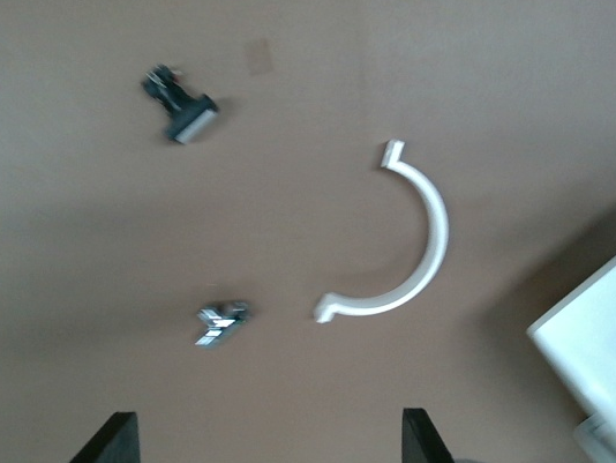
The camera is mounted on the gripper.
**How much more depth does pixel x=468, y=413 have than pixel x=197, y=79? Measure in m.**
0.112 meters

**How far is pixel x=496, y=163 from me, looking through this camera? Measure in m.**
0.455 meters

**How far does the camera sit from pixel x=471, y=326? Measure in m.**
0.494 meters

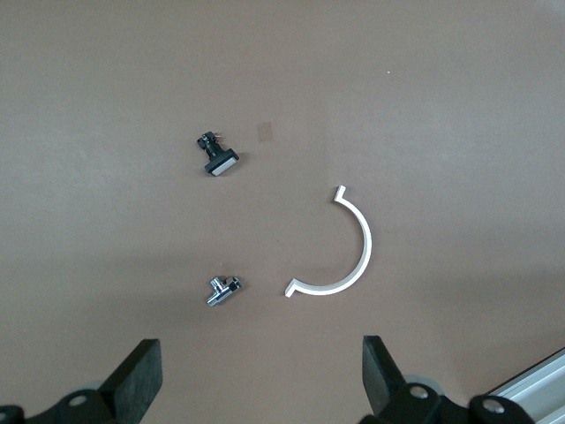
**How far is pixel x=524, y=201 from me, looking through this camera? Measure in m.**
0.539 meters

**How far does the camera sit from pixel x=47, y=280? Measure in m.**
0.559 meters

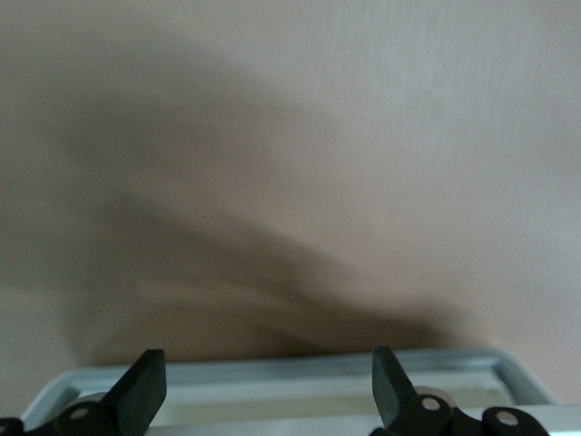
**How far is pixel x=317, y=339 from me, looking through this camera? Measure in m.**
0.212 meters

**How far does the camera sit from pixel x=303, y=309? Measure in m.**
0.203 meters

